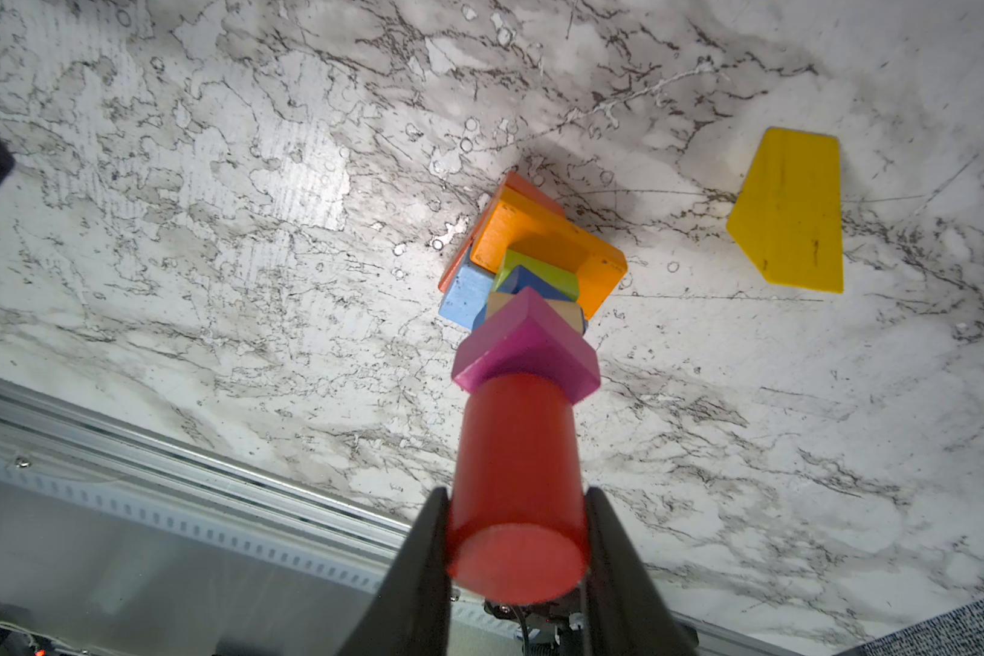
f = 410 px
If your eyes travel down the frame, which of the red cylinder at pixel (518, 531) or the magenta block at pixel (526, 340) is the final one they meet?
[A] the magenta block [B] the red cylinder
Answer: [B] the red cylinder
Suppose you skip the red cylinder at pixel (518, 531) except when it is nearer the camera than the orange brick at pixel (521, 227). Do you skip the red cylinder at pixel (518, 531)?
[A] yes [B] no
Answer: [B] no
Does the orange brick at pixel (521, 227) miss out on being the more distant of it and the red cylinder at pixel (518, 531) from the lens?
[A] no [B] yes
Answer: [A] no
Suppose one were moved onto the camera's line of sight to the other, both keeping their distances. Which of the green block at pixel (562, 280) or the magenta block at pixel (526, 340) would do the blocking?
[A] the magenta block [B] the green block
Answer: [A] the magenta block
